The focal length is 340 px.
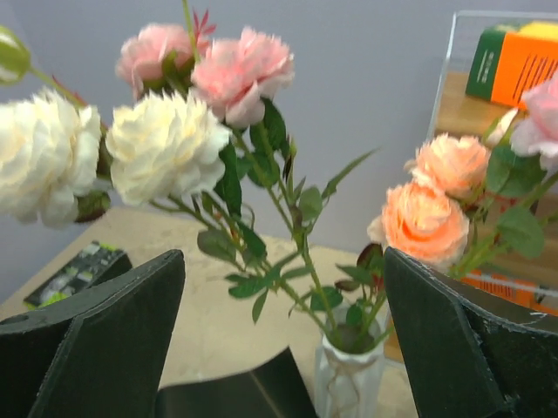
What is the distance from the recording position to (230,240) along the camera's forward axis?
23.7cm

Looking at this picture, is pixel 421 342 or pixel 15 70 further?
pixel 15 70

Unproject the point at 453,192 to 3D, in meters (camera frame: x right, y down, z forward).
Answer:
(0.126, -0.017, 0.255)

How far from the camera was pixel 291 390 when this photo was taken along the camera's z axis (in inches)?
20.92

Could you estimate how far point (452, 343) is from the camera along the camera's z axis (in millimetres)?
87

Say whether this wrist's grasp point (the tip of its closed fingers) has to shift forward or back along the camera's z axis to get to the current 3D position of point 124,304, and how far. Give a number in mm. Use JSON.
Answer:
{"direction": "back", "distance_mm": 56}

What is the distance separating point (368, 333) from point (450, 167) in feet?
0.676

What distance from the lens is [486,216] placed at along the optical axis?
25.2 centimetres

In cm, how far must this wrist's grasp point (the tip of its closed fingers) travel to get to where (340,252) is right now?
64.5

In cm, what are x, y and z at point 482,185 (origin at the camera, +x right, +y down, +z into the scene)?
(14.2, -2.1, 24.6)

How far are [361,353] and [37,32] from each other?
0.865 m

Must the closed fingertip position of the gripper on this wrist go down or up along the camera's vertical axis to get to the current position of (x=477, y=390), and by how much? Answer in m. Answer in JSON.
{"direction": "down", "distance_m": 0.022}

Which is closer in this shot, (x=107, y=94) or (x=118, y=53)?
(x=118, y=53)

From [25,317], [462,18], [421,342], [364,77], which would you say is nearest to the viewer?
[25,317]

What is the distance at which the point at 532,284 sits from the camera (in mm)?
382

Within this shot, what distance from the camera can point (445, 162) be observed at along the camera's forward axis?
0.257 m

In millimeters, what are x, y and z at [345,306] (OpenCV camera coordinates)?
(64, 98, 367)

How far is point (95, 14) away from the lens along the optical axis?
2.079 ft

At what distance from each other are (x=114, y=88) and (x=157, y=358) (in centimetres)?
75.8

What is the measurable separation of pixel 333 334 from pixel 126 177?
0.266 meters

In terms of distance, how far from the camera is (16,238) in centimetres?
75.7

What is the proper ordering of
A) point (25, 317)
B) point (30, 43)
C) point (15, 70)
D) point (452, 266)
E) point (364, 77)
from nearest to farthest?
point (25, 317)
point (15, 70)
point (452, 266)
point (364, 77)
point (30, 43)

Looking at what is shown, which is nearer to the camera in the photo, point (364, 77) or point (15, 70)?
point (15, 70)

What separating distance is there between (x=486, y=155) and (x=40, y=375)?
0.907 ft

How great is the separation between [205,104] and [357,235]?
1.961 ft

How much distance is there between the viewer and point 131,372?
98 millimetres

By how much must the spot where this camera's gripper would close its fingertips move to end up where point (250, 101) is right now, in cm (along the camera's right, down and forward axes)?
(-1.9, -8.3, 4.8)
